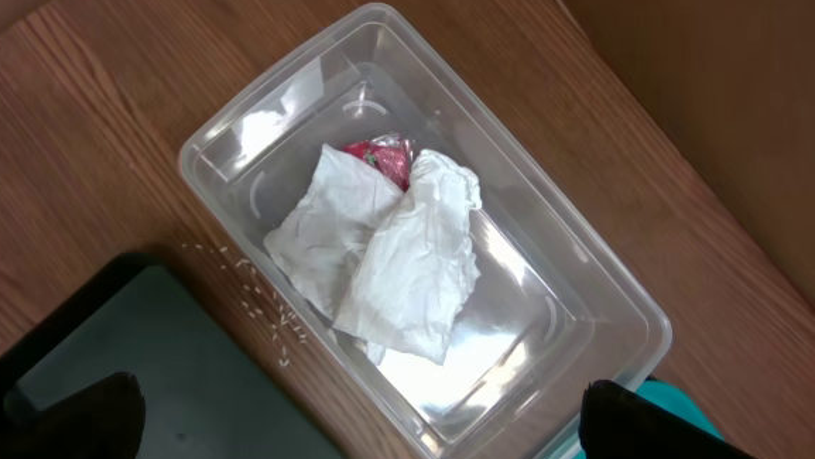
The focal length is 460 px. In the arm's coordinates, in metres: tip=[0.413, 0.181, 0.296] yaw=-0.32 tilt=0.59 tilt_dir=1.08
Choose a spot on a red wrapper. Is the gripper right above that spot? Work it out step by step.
Red wrapper: pixel (386, 151)
Where the gripper would land: (326, 322)
Error right in the picture: about 0.048 m
Error up in the picture: about 0.140 m
Picture right, in the arm's axes = (cos(yaw), sin(yaw)) = (cos(-0.32), sin(-0.32)) = (0.949, -0.315)
Picture up, in the arm's axes = (-sin(yaw), cos(yaw)) = (0.315, 0.949)
Move = error right * picture right + error up * picture up = 0.048 * (0.949, -0.315) + 0.140 * (0.315, 0.949) = (0.090, 0.118) m
New position = tip + move = (0.413, 0.181) + (0.090, 0.118) = (0.503, 0.299) m
Length of the move = sqrt(0.090^2 + 0.118^2) = 0.148 m
Lined up (within 0.02 m)? 0.148 >= 0.02, so no
